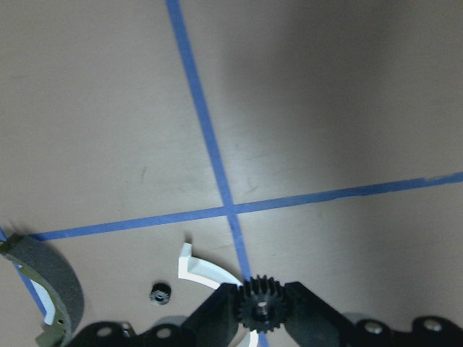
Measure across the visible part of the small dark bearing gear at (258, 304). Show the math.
Real size ≈ 1.9 cm
Opposite edges: (239, 304), (286, 304)
Apparent size = 286 - 239 = 47 px
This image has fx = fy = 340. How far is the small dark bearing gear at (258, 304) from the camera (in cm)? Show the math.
Distance = focal length × real size / apparent size = 340 × 1.9 / 47 = 13.7 cm
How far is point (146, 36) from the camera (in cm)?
25.8
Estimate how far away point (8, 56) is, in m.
0.270
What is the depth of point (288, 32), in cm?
25.1
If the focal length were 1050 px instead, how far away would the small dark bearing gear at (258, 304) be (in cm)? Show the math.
Distance = focal length × real size / apparent size = 1050 × 1.9 / 47 = 42.4 cm
